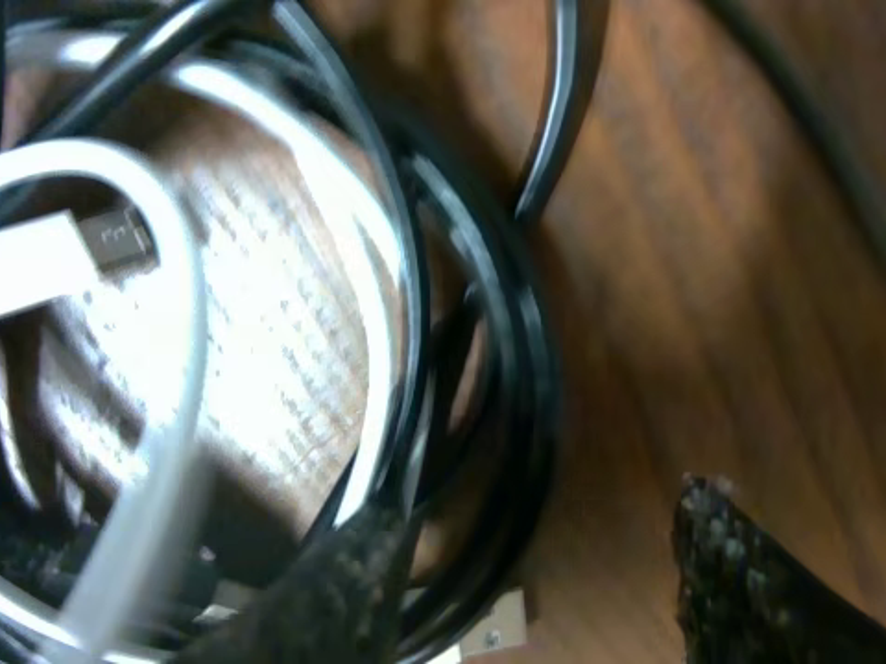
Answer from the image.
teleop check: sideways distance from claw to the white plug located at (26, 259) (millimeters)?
left 73
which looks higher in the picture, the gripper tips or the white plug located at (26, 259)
the white plug located at (26, 259)
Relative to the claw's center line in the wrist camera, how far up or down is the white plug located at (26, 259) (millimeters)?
up 44
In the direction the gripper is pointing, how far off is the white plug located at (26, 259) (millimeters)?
11
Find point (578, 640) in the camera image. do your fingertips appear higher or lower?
higher
